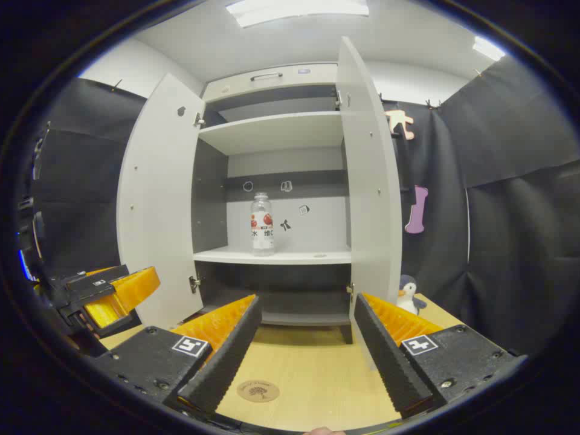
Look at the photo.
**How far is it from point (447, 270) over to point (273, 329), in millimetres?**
871 mm

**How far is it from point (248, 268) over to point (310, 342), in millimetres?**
359 mm

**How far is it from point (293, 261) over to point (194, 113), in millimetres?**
491 mm

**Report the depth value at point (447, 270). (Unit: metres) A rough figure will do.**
0.69 m

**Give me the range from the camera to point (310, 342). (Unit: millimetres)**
451 mm

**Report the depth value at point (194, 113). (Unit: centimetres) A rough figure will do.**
40 cm

